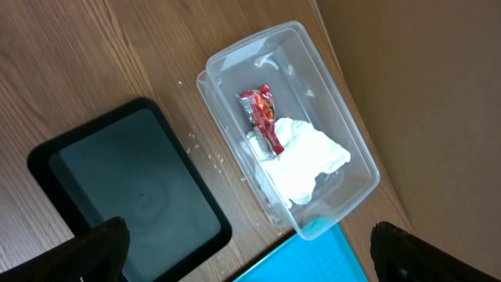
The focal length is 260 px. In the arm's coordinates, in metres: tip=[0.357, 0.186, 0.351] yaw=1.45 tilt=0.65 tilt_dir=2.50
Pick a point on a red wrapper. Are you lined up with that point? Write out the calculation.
Red wrapper: pixel (256, 99)
Spot straight below the gripper: (174, 180)
Gap right in the picture: about 0.136 m
Gap up in the picture: about 0.147 m
Picture right, in the arm's axes = (cos(yaw), sin(yaw)) = (cos(1.45), sin(1.45)) = (0.121, 0.993)
Picture up, in the arm's axes = (-sin(yaw), cos(yaw)) = (-0.993, 0.121)
Move = gap right * picture right + gap up * picture up = 0.136 * (0.121, 0.993) + 0.147 * (-0.993, 0.121) = (-0.130, 0.153) m
New position = tip + move = (0.357, 0.186) + (-0.130, 0.153) = (0.227, 0.339) m
Distance to move = sqrt((-0.130)^2 + 0.153^2) = 0.201 m
Lined up (within 0.02 m)? 0.201 >= 0.02, so no
